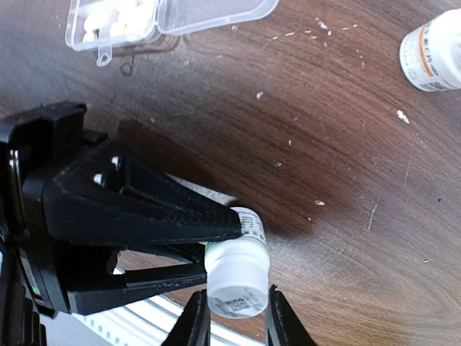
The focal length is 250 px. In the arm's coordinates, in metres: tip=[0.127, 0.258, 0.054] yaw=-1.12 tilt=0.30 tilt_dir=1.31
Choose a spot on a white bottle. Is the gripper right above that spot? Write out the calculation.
White bottle: pixel (238, 263)
Spot straight below the gripper: (237, 302)
Offset right in the image ≈ 0.000 m
Offset up in the image ≈ 0.019 m
Image right, in the arm's axes = (cos(yaw), sin(yaw)) = (cos(-1.12), sin(-1.12)) = (0.436, -0.900)
Image up, in the arm's axes = (-sin(yaw), cos(yaw)) = (0.900, 0.436)
Move = offset right × image right + offset up × image up = 0.000 × (0.436, -0.900) + 0.019 × (0.900, 0.436) = (0.017, 0.008) m
Target = tip + move = (0.127, 0.258) + (0.017, 0.008) = (0.144, 0.266) m
Length of the move = √(0.017² + 0.008²) = 0.019 m
Lined up (within 0.02 m)? 0.019 < 0.02, so yes
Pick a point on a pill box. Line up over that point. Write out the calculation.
Pill box: pixel (101, 25)
Spot straight below the gripper: (237, 302)
Offset right in the image ≈ -0.094 m
Offset up in the image ≈ 0.139 m
Image right, in the arm's axes = (cos(yaw), sin(yaw)) = (cos(-1.12), sin(-1.12)) = (0.436, -0.900)
Image up, in the arm's axes = (-sin(yaw), cos(yaw)) = (0.900, 0.436)
Move = offset right × image right + offset up × image up = -0.094 × (0.436, -0.900) + 0.139 × (0.900, 0.436) = (0.084, 0.145) m
Target = tip + move = (0.127, 0.258) + (0.084, 0.145) = (0.211, 0.403) m
Length of the move = √(0.084² + 0.145²) = 0.168 m
Lined up to begin with (within 0.02 m)? 0.168 ≥ 0.02, so no
